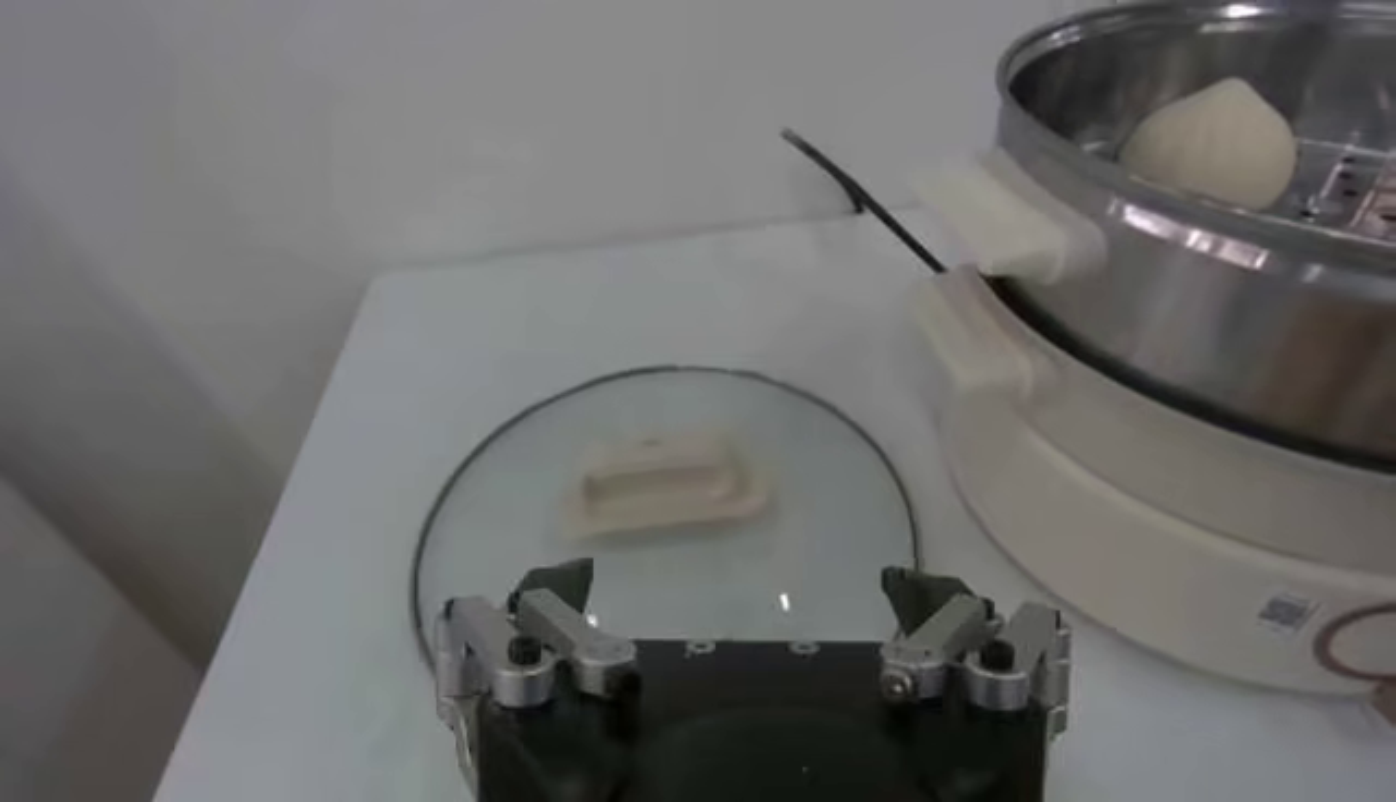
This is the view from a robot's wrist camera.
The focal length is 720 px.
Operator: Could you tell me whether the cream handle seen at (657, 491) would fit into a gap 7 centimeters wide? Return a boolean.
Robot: true
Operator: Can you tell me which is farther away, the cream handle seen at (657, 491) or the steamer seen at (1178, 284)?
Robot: It's the cream handle.
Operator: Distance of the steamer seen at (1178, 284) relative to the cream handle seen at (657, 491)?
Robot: I'd say 25.8 centimeters.
